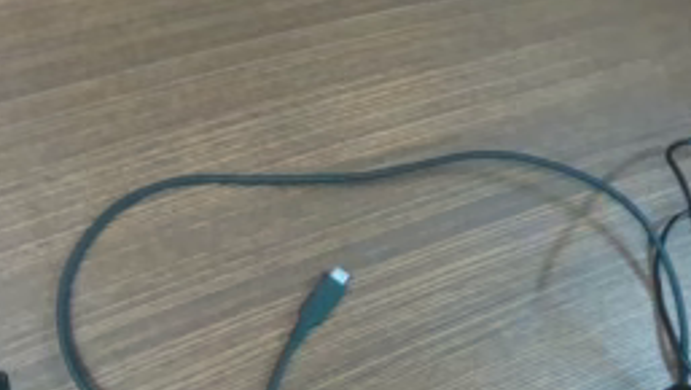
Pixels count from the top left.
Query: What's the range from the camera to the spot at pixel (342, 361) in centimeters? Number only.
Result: 41.3
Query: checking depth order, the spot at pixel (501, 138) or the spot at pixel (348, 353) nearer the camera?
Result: spot at pixel (348, 353)
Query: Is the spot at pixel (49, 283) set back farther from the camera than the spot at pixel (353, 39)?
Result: nope
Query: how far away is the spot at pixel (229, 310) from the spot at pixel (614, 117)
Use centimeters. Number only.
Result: 24.7
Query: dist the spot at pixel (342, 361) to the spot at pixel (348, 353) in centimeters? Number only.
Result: 0.4
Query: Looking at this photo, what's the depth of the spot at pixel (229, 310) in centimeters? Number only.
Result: 40.9
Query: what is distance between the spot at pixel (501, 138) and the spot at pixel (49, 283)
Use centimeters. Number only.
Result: 24.3
